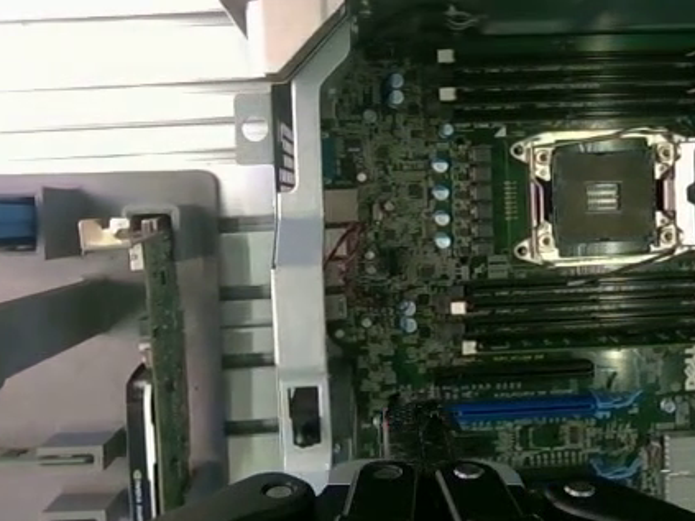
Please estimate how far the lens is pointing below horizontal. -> 85 degrees
